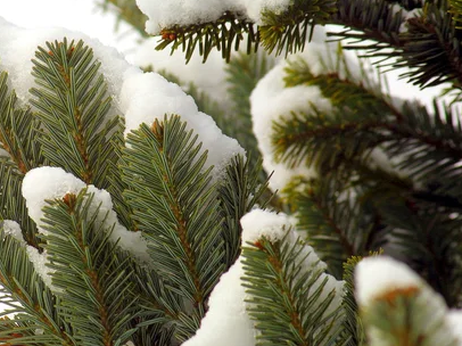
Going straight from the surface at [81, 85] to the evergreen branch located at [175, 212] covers 0.086 m.
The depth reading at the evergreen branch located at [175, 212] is 0.443 m.
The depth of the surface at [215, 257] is 0.446 m.
